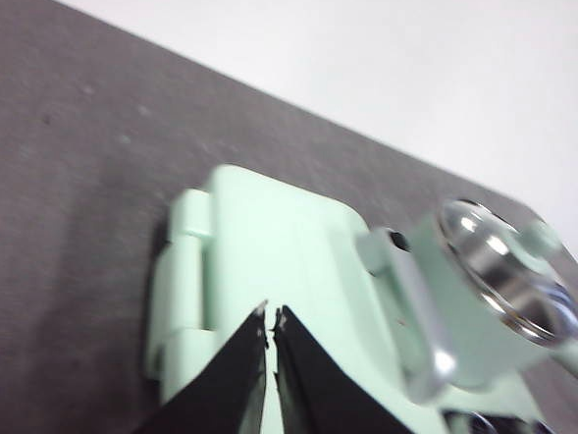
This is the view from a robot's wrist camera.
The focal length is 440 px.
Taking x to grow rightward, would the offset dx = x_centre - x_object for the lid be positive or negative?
negative
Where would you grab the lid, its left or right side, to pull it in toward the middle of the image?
left
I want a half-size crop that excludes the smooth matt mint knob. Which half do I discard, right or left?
right
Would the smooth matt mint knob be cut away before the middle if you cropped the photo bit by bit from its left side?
no
